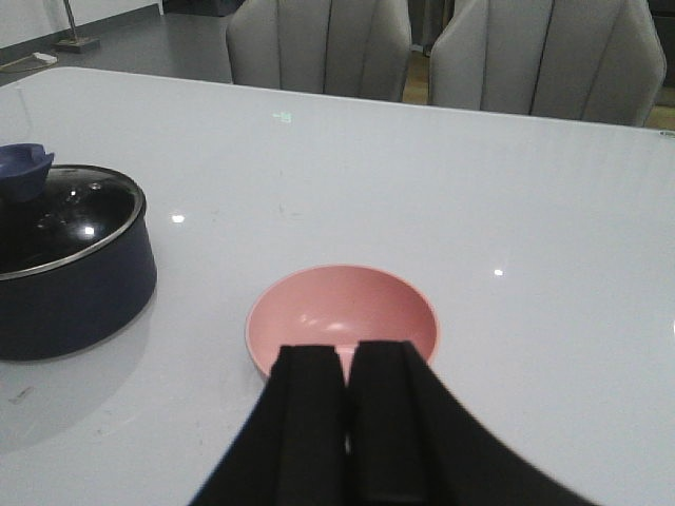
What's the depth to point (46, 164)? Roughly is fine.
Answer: 16 inches
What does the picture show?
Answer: A black gripper reaches over a white table holding a pink bowl and a dark pot with a glass lid, with grey chairs behind.
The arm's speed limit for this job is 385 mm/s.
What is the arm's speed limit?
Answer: 385 mm/s
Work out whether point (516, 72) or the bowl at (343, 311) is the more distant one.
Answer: point (516, 72)
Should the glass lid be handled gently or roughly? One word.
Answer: Gently
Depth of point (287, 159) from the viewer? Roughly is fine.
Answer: 28 inches
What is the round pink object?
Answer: A pink bowl
